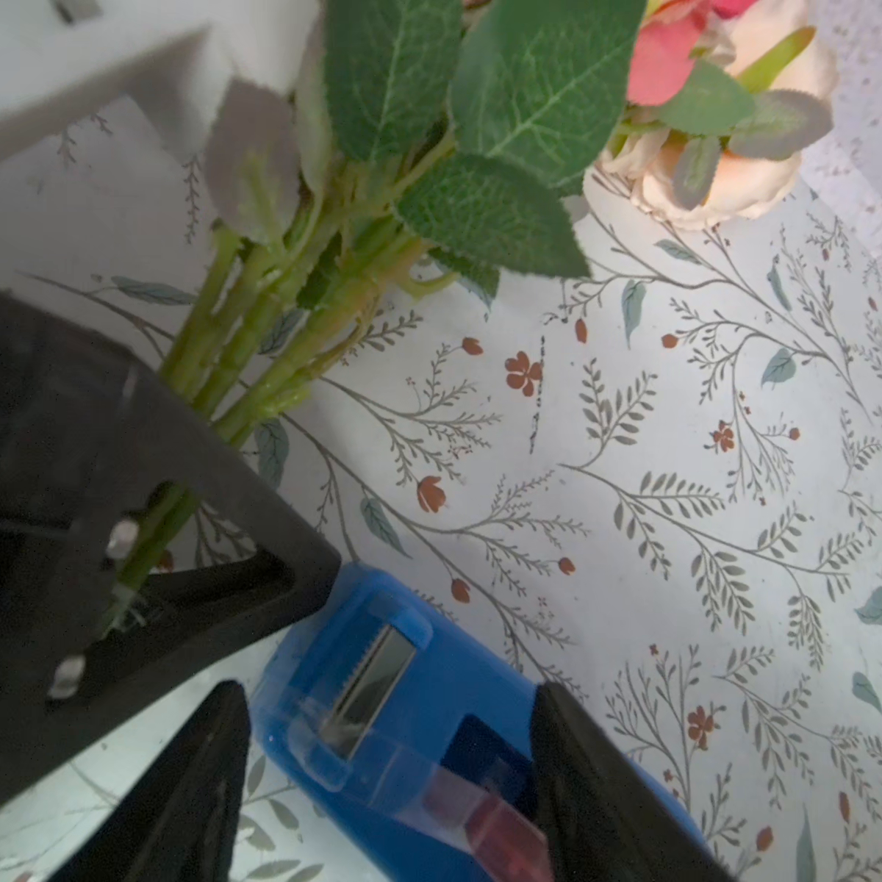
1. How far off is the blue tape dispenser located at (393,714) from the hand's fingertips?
approx 2.3 cm
